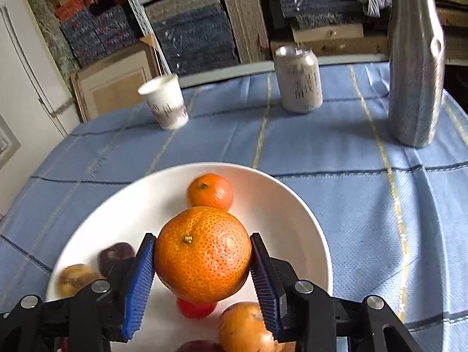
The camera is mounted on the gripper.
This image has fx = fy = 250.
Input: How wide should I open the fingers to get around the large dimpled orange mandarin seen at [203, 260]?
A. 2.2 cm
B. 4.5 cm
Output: B
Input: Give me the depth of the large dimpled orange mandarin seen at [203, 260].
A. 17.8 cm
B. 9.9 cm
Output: B
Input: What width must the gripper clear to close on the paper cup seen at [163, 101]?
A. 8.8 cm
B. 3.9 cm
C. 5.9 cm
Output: C
